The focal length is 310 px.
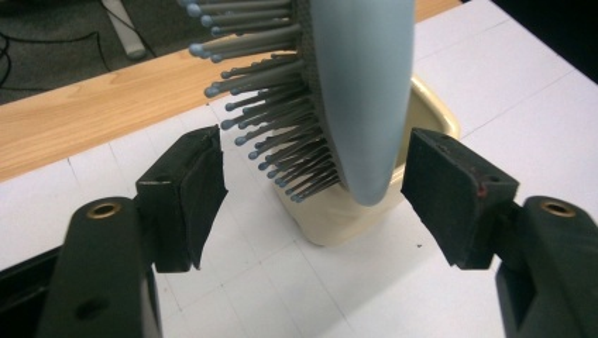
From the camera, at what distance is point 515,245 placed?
0.071m

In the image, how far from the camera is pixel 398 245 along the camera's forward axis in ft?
0.785

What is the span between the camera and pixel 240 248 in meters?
0.226

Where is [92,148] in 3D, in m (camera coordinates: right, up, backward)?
(-0.171, 0.017, -0.251)

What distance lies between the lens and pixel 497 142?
298 mm

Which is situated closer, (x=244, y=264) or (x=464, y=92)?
(x=244, y=264)

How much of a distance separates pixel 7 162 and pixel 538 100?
51.7 centimetres

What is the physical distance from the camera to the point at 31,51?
3.818 ft

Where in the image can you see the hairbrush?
(357, 90)

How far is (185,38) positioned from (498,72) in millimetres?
1244

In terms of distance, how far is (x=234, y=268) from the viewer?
0.219 metres

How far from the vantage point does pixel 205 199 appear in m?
0.092

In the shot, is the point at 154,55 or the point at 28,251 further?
the point at 154,55

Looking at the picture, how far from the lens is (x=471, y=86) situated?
332 millimetres

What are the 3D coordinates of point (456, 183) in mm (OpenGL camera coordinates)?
(43, -4, -83)

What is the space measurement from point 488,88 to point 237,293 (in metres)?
0.329

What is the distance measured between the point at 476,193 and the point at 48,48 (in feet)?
5.143

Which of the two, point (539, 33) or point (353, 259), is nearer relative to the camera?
point (353, 259)
